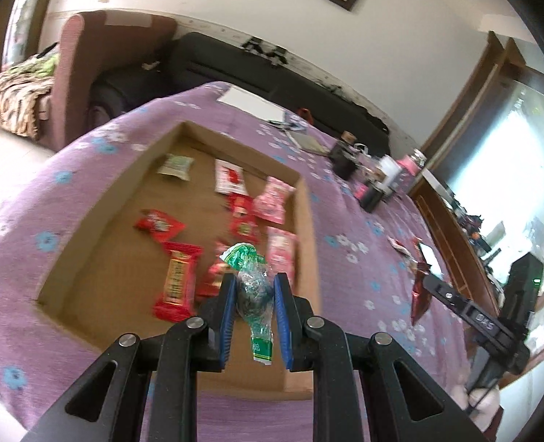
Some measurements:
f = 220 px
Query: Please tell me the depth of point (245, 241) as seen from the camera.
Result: It's roughly 23.3 centimeters from the lens.
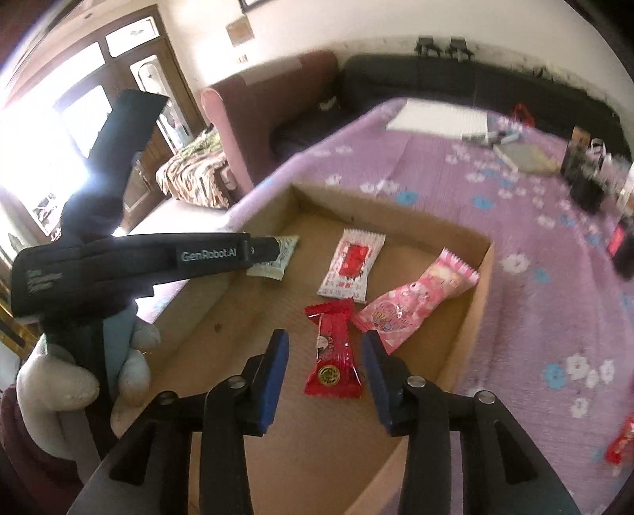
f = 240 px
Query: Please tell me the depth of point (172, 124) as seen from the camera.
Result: It's roughly 214.0 centimeters from the lens.
